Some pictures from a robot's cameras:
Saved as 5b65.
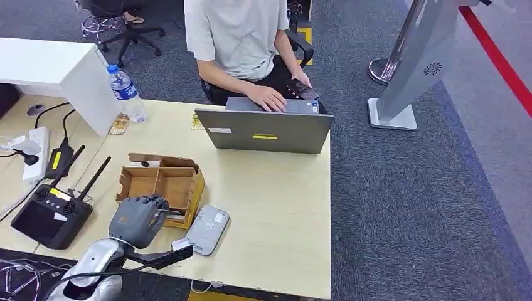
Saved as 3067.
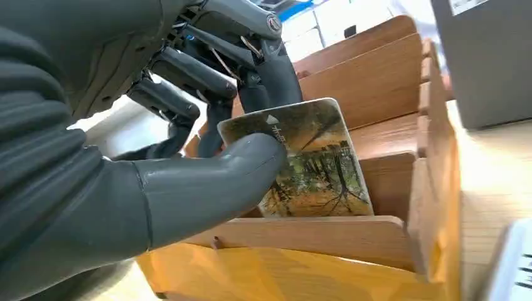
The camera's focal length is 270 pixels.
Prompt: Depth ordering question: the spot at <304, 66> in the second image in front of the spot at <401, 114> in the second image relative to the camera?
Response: No.

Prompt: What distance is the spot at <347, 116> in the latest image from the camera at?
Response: Maybe 20.4 centimeters.

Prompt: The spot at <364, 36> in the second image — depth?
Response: 19.7 centimeters, roughly.

